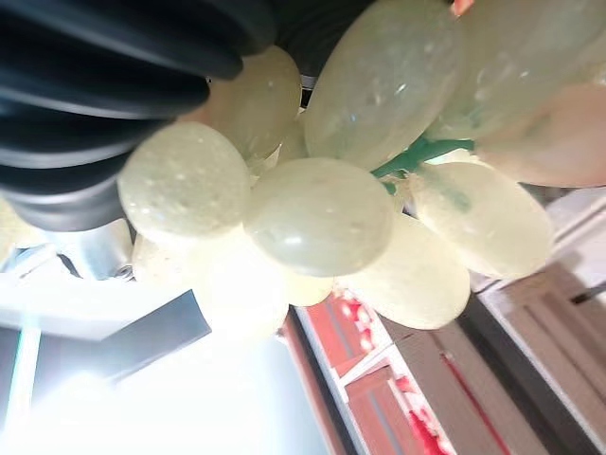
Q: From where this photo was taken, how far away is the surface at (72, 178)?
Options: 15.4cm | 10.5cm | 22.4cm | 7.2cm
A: 7.2cm
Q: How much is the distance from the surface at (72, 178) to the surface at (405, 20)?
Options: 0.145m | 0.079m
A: 0.079m
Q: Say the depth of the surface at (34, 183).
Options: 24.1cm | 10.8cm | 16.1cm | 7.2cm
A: 7.2cm
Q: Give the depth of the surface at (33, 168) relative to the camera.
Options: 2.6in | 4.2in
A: 2.6in
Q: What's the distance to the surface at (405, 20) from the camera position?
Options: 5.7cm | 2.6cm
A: 5.7cm
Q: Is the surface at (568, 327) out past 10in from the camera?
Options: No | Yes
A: Yes
